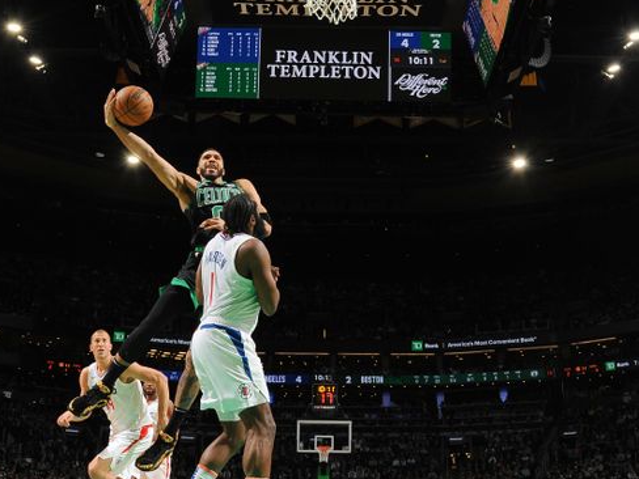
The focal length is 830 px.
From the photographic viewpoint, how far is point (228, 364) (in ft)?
15.1

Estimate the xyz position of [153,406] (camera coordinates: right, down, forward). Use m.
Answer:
(-1.68, 1.69, 8.40)

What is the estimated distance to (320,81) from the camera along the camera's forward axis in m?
12.0

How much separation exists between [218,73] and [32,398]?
2481cm

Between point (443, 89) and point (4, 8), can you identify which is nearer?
point (443, 89)

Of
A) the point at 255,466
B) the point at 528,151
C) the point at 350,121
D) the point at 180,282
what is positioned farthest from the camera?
the point at 528,151

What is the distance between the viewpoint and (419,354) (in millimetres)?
36779

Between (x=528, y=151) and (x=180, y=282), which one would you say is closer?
(x=180, y=282)

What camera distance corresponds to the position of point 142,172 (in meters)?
29.3

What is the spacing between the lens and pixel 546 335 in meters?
34.9

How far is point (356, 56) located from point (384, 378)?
25.3 m

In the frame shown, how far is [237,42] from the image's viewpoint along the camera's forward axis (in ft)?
40.9

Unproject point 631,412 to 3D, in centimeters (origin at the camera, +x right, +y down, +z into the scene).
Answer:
(1226, 681, 3265)

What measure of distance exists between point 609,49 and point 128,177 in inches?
702

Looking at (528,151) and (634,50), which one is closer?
(634,50)

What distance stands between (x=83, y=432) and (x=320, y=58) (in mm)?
24183

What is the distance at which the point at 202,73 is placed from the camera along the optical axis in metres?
12.3

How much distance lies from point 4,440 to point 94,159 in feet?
34.3

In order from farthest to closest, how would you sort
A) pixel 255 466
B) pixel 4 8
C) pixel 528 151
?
pixel 528 151 → pixel 4 8 → pixel 255 466

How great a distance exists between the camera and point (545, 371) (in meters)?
34.6

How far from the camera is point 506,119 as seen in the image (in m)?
13.5

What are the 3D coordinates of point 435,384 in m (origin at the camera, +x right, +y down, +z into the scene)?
(5.06, 6.32, 36.27)

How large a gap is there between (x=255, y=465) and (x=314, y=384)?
50.9 feet
